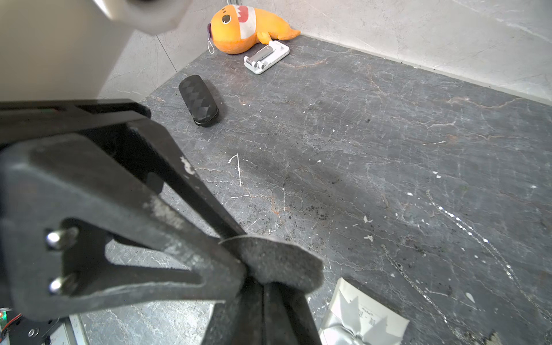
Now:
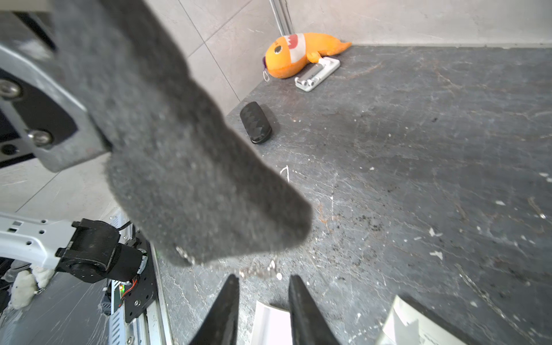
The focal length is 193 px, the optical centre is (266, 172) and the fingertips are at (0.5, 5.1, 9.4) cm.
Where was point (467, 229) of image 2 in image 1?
[389, 216]
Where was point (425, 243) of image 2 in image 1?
[360, 228]
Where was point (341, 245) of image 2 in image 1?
[293, 235]
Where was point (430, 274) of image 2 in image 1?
[364, 255]
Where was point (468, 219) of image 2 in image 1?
[390, 207]
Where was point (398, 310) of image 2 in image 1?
[342, 290]
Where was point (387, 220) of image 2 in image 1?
[332, 209]
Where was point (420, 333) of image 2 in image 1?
[359, 307]
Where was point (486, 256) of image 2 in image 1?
[400, 237]
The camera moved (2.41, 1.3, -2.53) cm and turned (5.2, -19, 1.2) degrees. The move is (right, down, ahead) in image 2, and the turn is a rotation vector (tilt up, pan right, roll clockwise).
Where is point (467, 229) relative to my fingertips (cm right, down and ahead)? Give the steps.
Match in image 1: (389, 216)
Lens distortion: small
Without the rotation = (389, 216) rotated by (-5.2, 19, -1.2) degrees = (517, 250)
Disparity in x = 517 - 467 = 50 px
Pixels from centre = 517 - 266 = 251 px
Depth = (focal length × move right - pixels from centre × move ahead) / disparity = (193 × 2.41 - 251 × (-2.53)) / 50 = (465.13 - (-635.03)) / 50 = 1100.16 / 50 = 22.0 cm
Right of the camera ≈ 23.0 cm
Down from the camera ≈ 6.1 cm
From the fingertips = (right, down, depth) - fingertips = (23.0, 6.1, 22.0) - (0.5, 5.1, 9.4) = (22.5, 1.0, 12.6) cm
Between the fingers? no
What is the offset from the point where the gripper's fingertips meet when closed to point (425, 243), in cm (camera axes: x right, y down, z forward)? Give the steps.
Match in image 1: (360, 228)
Lens distortion: small
Without the rotation = (360, 228) rotated by (-5.2, 19, -1.2) degrees = (467, 263)
Disparity in x = 467 - 425 = 42 px
Pixels from centre = 467 - 266 = 201 px
Depth = (focal length × move right - pixels from centre × move ahead) / disparity = (193 × 2.41 - 201 × (-2.53)) / 42 = (465.13 - (-508.53)) / 42 = 973.66 / 42 = 23.2 cm
Right of the camera ≈ 19.2 cm
Down from the camera ≈ 7.9 cm
From the fingertips = (right, down, depth) - fingertips = (19.2, 7.9, 23.2) - (0.5, 5.1, 9.4) = (18.7, 2.8, 13.8) cm
Between the fingers? no
